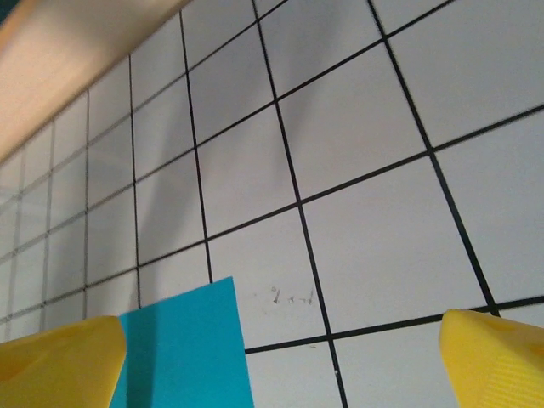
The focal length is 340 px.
- Say the depth of pixel (405, 113).
- 23.3 centimeters
- Say the depth of pixel (359, 14).
- 27.0 centimeters
- Say the depth of pixel (189, 64).
- 38.0 centimeters
- Say the depth of pixel (506, 50).
- 20.7 centimeters
- Say the depth of pixel (196, 50).
- 37.8 centimeters
- Say the depth of pixel (20, 283).
- 49.7 centimeters
